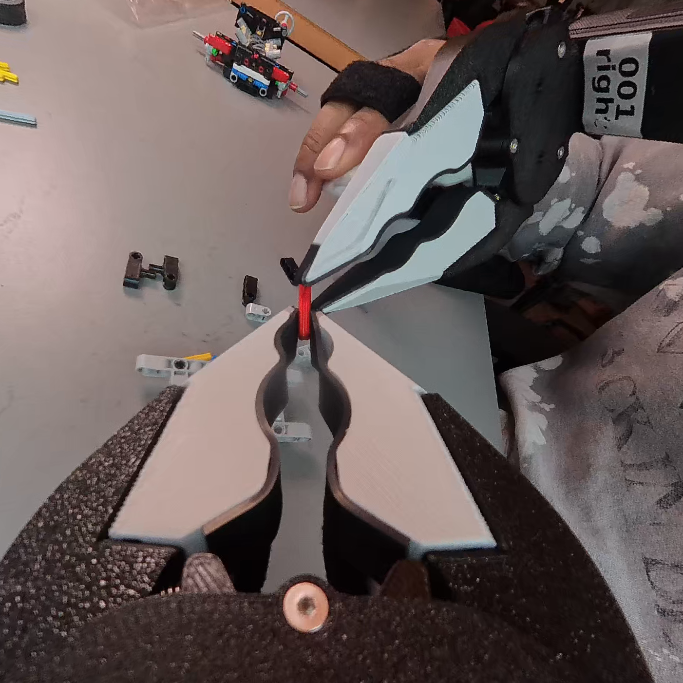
- the point at (460, 637) range from camera (cm): 4.9
- which nearer the point at (473, 441) or the point at (505, 149): point at (473, 441)
- est. distance the point at (426, 216) to the point at (349, 384) (cm): 11.7
- the point at (349, 384) camera distance (cm): 9.9
- distance camera to the point at (426, 216) (cm): 18.7
